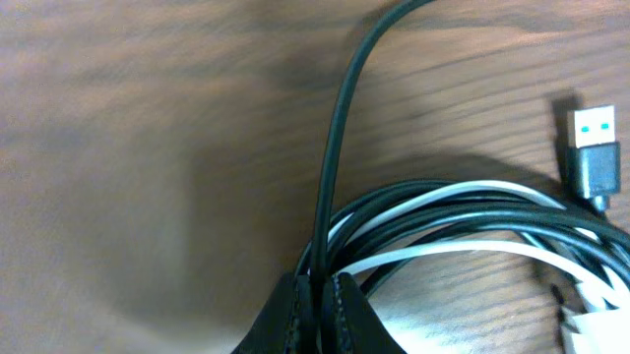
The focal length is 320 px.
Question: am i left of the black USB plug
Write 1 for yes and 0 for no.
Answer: 1

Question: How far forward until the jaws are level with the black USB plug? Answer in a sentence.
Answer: To be level with the black USB plug, the gripper must still advance 2.6 centimeters.

